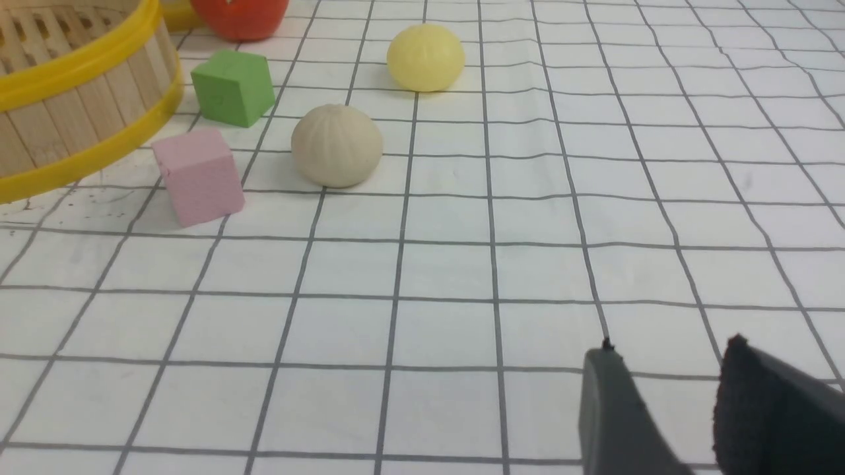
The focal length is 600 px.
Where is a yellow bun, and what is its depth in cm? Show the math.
Pixel: (426, 58)
Endpoints: (388, 64), (463, 51)
Size in the image = sqrt((463 - 388)**2 + (64 - 51)**2) = 76 px
Real size ~ 5.3 cm
Depth = focal length * real size / size in the image = 600 * 5.3 / 76 = 41.8 cm
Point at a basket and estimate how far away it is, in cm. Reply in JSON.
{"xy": [89, 58], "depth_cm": 33.1}
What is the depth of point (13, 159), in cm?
32.7
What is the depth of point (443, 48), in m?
0.409
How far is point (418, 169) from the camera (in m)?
0.364
